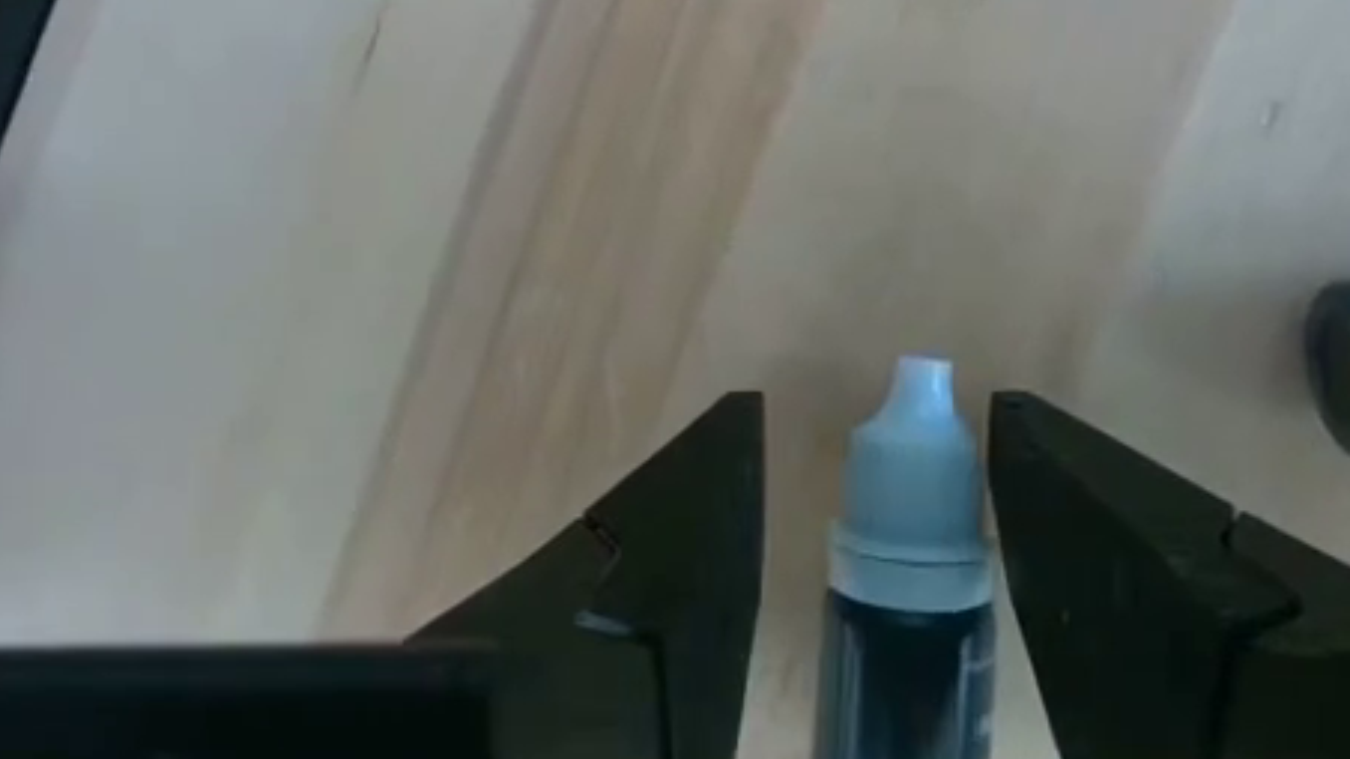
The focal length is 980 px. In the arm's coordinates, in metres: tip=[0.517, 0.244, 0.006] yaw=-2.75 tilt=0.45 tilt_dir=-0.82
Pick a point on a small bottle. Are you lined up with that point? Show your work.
Small bottle: at (906, 691)
Going straight down, the gripper lands at: (897, 448)
Gap right in the image ≈ 0.001 m
Gap up in the image ≈ -0.023 m
Image right, in the arm's axes = (cos(yaw), sin(yaw)) = (cos(-2.75), sin(-2.75)) = (-0.924, -0.382)
Image up, in the arm's axes = (-sin(yaw), cos(yaw)) = (0.382, -0.924)
Move = gap right · image right + gap up · image up = 0.001 · (-0.924, -0.382) + (-0.023) · (0.382, -0.924) = (-0.010, 0.021) m
Target = tip + move = (0.517, 0.244) + (-0.010, 0.021) = (0.507, 0.265) m
Length of the move = √((-0.010)² + 0.021²) = 0.023 m
Lined up (within 0.02 m)? 0.023 ≥ 0.02, so no
